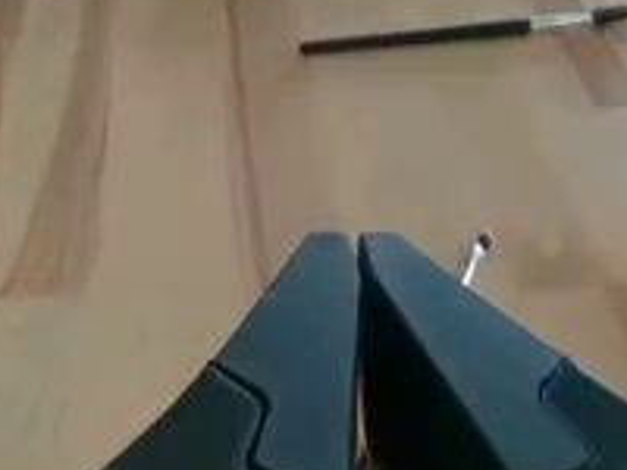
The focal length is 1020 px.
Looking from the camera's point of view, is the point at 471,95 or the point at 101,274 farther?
the point at 471,95

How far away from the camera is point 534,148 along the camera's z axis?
0.398 m

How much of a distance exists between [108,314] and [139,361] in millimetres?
24

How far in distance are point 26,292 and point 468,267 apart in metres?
0.148

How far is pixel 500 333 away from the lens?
8.3 centimetres

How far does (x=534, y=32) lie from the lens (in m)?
0.462

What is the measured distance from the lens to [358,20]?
1.556 feet

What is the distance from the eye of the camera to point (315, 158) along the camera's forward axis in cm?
39.6

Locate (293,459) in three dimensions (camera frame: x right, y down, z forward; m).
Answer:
(-0.001, 0.013, 0.064)

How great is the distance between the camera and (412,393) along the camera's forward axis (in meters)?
0.082

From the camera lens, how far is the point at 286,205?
37.6cm

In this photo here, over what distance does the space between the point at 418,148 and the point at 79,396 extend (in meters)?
0.163

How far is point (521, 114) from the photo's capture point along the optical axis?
416 millimetres

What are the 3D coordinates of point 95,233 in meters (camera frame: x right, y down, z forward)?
(-0.078, -0.001, 0.365)

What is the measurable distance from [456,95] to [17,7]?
22.0cm

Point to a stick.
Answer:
(474, 255)

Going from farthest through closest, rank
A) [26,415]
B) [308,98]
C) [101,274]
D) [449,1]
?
[449,1] > [308,98] > [101,274] > [26,415]

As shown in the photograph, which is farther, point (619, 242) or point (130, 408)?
point (619, 242)
